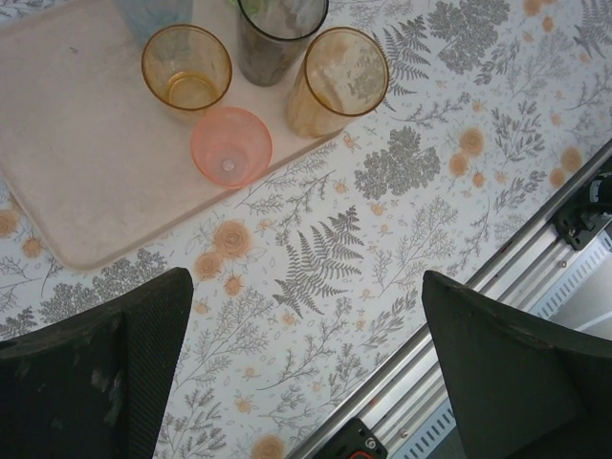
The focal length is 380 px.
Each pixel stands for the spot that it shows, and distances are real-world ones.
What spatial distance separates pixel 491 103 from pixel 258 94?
342 mm

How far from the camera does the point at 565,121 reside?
0.577 meters

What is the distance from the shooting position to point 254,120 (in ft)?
1.206

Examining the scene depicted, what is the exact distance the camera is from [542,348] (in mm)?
73

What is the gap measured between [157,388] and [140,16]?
413 millimetres

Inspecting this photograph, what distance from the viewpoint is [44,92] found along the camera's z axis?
406 millimetres

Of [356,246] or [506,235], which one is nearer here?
[356,246]

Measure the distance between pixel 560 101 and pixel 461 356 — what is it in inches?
24.86

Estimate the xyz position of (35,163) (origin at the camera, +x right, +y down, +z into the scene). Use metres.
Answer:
(-0.290, -0.073, 0.403)

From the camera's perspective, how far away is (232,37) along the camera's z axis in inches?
17.94

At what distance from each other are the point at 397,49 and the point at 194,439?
1.852ft

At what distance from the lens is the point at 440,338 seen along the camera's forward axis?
0.127 meters

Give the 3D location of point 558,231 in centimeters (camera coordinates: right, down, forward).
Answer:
(39.2, 0.3, 56.6)

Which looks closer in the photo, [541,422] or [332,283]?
[541,422]

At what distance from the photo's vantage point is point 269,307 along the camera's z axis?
0.464m

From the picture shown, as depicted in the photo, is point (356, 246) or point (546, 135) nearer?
point (356, 246)

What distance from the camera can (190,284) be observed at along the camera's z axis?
5.96 inches

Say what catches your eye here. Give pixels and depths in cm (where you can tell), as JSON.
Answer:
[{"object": "bluish tumbler", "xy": [152, 11]}, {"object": "aluminium rail", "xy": [517, 273], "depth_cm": 55.3}, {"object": "tray", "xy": [87, 163], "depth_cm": 41.5}, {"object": "smoky tumbler", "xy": [279, 38]}, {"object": "salmon tumbler", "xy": [229, 146], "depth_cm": 44.5}, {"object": "orange tumbler", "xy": [186, 68], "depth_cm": 43.0}]
